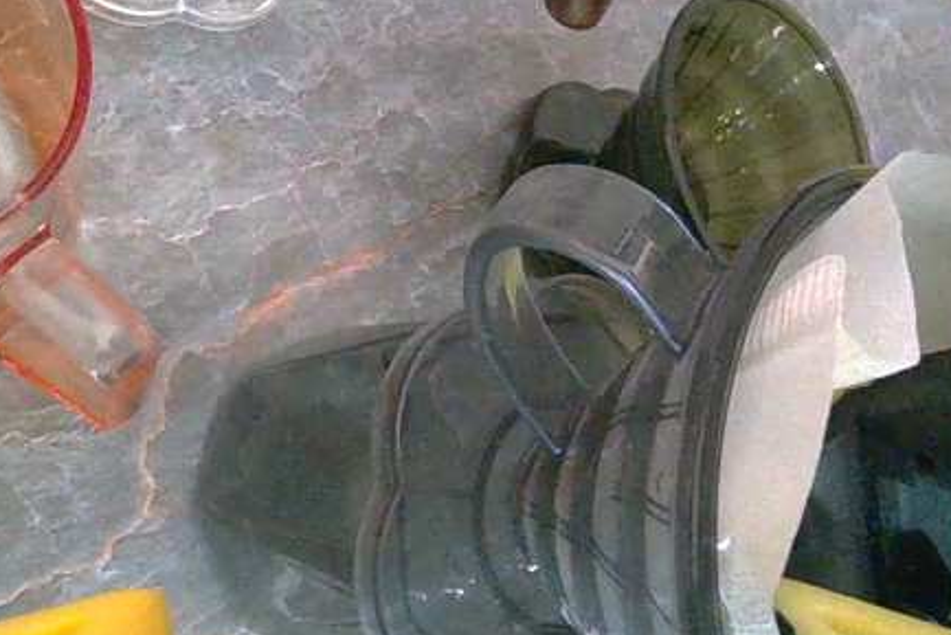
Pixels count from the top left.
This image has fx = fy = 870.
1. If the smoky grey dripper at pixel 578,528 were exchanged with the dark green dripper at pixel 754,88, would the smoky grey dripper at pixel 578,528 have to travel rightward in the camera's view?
Yes.
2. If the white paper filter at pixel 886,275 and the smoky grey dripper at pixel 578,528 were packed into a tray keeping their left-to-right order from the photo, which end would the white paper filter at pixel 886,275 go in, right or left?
Right.
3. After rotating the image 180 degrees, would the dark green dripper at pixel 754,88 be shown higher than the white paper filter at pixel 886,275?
No.
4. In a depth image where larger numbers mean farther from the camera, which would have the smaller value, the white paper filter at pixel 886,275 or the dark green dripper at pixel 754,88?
The white paper filter.
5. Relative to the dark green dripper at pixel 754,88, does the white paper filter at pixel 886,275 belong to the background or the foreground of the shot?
The foreground.
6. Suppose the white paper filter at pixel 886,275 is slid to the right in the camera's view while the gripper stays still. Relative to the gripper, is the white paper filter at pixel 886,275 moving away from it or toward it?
Away from it.
